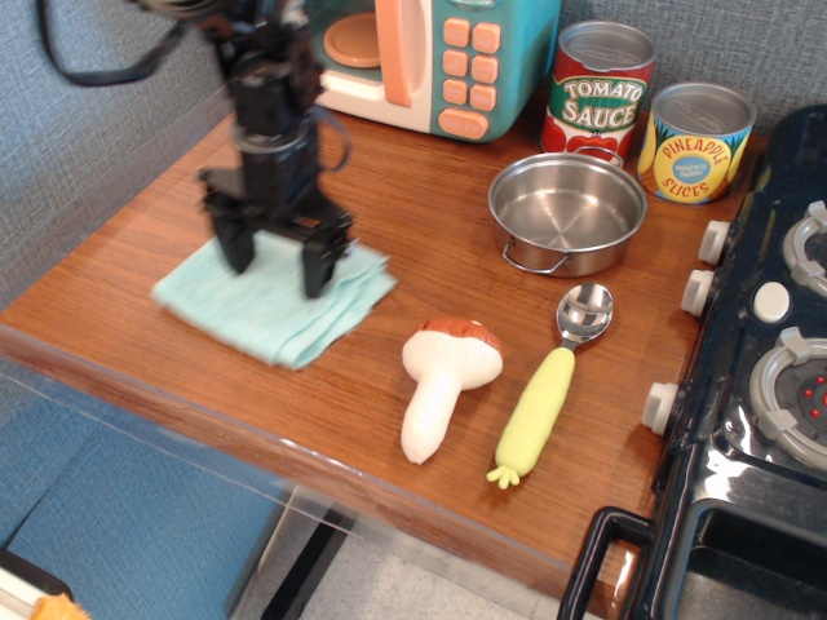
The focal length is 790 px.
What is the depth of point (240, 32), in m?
0.360
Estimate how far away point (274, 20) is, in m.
0.365
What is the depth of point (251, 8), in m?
0.350
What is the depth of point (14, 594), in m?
0.263
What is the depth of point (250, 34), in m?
0.359
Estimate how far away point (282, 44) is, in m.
0.383
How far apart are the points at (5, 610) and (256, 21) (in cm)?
25.4
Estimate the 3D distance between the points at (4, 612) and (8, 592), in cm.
0.7
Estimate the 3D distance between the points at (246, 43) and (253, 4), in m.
0.032
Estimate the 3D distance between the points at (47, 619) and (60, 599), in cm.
0.7
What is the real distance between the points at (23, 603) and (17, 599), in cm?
0.3
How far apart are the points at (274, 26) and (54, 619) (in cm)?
26.4
